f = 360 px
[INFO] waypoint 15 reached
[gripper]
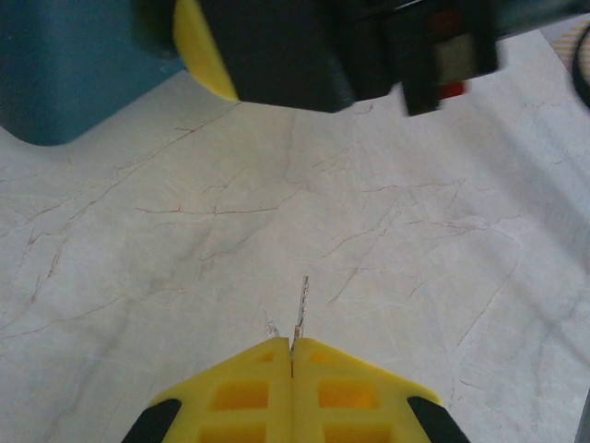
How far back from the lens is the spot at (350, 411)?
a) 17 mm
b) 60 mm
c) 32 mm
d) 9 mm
b) 60 mm
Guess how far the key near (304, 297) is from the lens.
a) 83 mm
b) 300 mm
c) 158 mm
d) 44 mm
c) 158 mm
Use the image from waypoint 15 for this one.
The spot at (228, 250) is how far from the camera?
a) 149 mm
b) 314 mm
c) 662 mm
a) 149 mm
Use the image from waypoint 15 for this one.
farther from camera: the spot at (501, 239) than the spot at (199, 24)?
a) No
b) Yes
b) Yes
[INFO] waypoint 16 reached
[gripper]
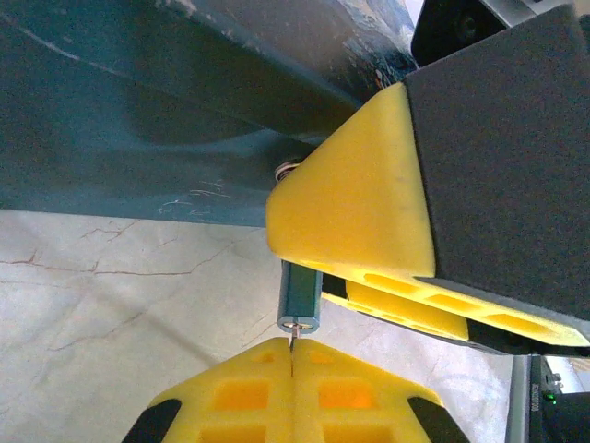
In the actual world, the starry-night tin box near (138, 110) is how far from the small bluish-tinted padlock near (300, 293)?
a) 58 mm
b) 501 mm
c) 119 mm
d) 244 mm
a) 58 mm
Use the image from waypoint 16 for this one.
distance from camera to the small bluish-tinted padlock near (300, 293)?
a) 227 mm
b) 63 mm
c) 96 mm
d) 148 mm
c) 96 mm
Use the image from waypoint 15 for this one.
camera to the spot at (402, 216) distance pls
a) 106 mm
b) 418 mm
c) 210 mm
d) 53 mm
c) 210 mm
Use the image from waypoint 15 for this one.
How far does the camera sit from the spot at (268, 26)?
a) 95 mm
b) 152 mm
a) 95 mm
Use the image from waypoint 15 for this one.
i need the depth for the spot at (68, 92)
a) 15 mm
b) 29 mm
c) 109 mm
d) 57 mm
c) 109 mm
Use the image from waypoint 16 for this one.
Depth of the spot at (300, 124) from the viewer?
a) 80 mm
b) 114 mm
a) 80 mm
